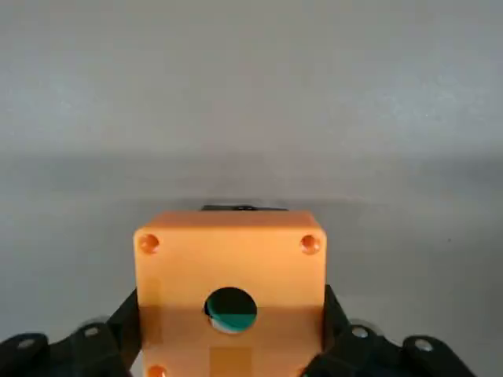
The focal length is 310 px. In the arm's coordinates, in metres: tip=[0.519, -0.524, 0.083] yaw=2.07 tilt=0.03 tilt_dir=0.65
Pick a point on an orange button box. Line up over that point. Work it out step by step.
Orange button box: at (188, 271)
Where the gripper would land: (236, 291)
Error right in the picture ~ -0.017 m
Error up in the picture ~ 0.025 m
Picture right, in the arm's axes = (cos(yaw), sin(yaw)) = (cos(2.07), sin(2.07)) = (-0.479, 0.878)
Picture up, in the arm's axes = (-sin(yaw), cos(yaw)) = (-0.878, -0.479)
Move = error right * picture right + error up * picture up = -0.017 * (-0.479, 0.878) + 0.025 * (-0.878, -0.479) = (-0.014, -0.027) m
Goal = tip + move = (0.519, -0.524) + (-0.014, -0.027) = (0.505, -0.551) m
Length of the move = sqrt((-0.014)**2 + (-0.027)**2) = 0.030 m
Lined up to begin with (within 0.02 m)? 0.030 >= 0.02, so no
